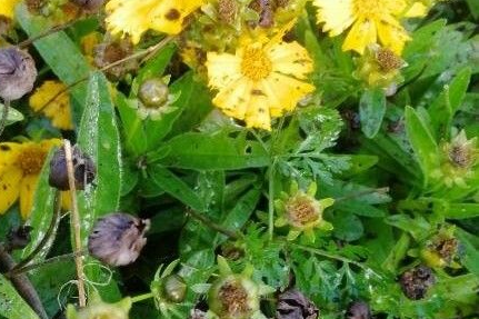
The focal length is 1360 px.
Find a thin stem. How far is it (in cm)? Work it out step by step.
Position in the image: (76, 226)
Edge pixels: (67, 139), (82, 306)
Span in pixels = sqrt((82 - 67)^2 + (306 - 139)^2) = 168 px
Actual span ≈ 5.1 cm
Distance = focal length * actual span / span in pixels = 1360 * 5.1 / 168 = 41.3 cm
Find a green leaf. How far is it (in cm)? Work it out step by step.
Position in the image: (212, 152)
Edge pixels: (149, 153), (267, 153)
Span in pixels = 267 - 149 = 118 px
Actual span ≈ 4.2 cm
Distance = focal length * actual span / span in pixels = 1360 * 4.2 / 118 = 48.4 cm
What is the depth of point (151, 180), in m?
0.489
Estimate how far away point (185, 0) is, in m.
0.477
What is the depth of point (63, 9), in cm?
50.9
